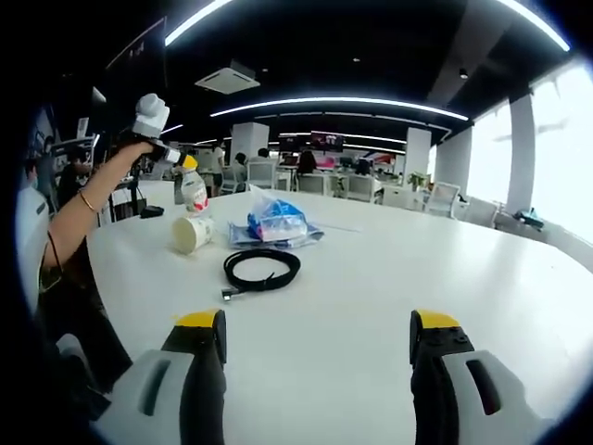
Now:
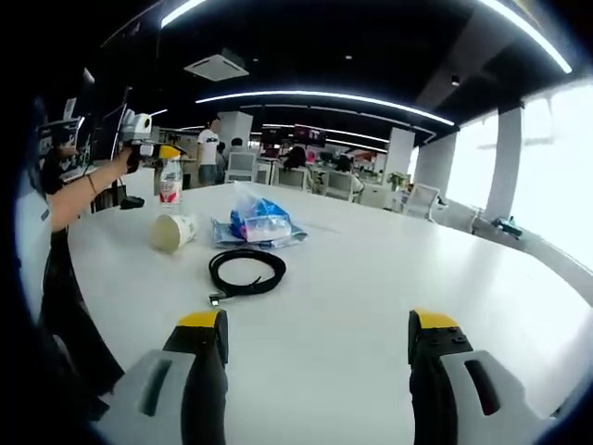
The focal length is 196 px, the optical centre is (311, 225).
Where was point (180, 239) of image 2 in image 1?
[196, 241]
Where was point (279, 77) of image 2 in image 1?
[290, 85]
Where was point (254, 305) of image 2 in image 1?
[265, 300]
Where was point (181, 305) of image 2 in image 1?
[194, 300]
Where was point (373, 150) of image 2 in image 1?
[392, 152]
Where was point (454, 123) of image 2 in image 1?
[468, 118]
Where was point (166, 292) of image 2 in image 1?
[180, 289]
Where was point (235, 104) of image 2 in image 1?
[250, 115]
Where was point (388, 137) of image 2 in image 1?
[405, 138]
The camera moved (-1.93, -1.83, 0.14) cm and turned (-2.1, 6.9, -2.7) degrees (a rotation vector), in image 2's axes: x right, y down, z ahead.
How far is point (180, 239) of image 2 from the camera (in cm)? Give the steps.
In image 1: (196, 241)
Lens distortion: too large to triangulate
Depth: about 30.0 cm
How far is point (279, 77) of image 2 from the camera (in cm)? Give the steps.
In image 1: (290, 85)
Lens distortion: too large to triangulate
Depth: about 346.3 cm
